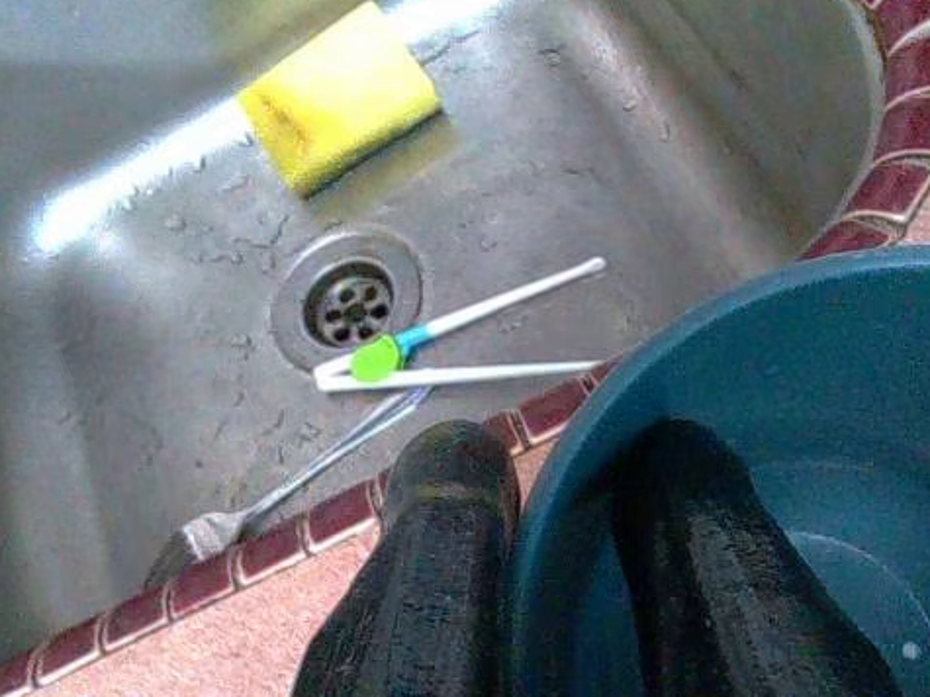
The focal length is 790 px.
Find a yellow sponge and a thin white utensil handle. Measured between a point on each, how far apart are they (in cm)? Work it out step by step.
Yellow sponge: pixel (351, 87), depth ≈ 41.3 cm
Thin white utensil handle: pixel (504, 371), depth ≈ 37.4 cm
Offset across the image ≈ 17.2 cm
Depth offset = 41.3 - 37.4 = 3.9 cm
Total distance = √(offset across the image² + depth offset²) = √(17.2² + 3.9²) = 17.6 cm
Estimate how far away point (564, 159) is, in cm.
39.8
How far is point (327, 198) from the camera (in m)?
0.430
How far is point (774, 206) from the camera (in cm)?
33.3
